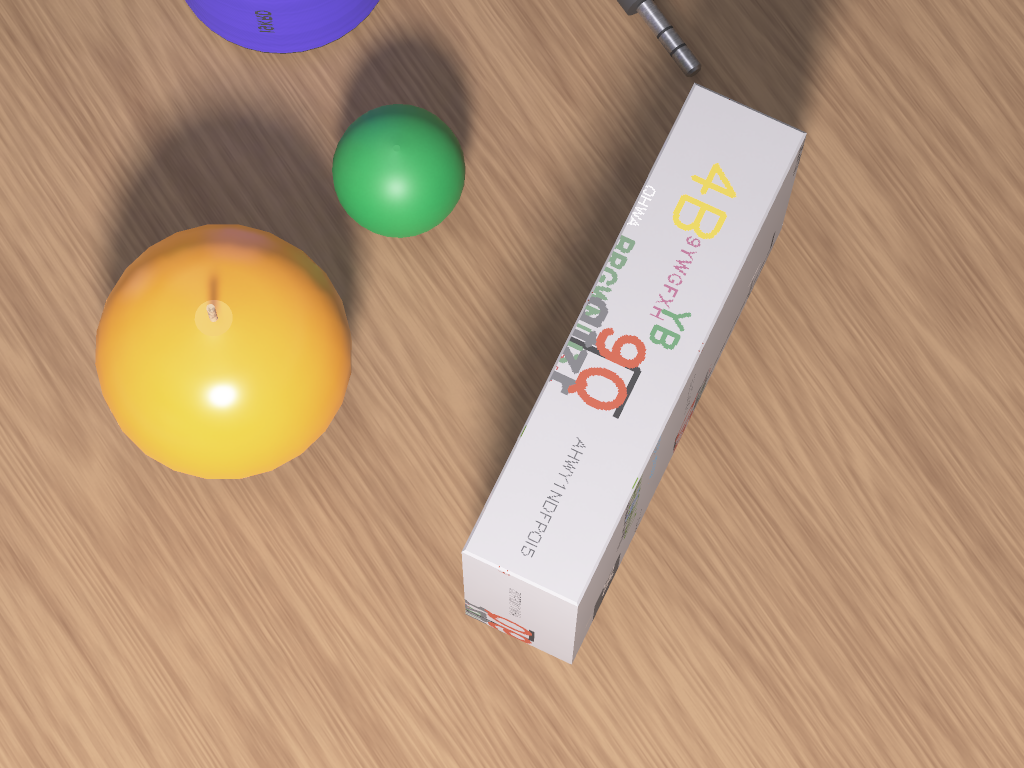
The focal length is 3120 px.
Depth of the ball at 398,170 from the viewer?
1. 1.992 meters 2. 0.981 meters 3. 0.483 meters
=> 2. 0.981 meters
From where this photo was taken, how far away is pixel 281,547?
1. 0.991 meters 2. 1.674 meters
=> 1. 0.991 meters
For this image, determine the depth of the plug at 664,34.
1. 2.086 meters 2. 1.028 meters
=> 2. 1.028 meters
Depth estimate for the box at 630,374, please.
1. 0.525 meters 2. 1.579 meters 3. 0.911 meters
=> 3. 0.911 meters
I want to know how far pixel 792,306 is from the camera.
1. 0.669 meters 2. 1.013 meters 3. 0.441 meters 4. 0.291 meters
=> 2. 1.013 meters
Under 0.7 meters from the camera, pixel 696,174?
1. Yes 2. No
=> 2. No
